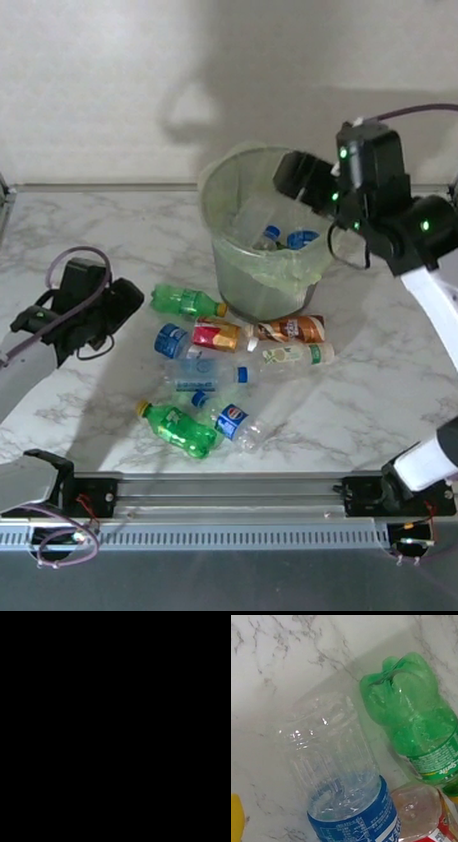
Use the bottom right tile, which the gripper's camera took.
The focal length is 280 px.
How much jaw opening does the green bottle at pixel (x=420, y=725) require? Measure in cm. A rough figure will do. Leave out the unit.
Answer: 6
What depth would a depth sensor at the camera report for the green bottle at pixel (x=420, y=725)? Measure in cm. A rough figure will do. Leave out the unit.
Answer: 22
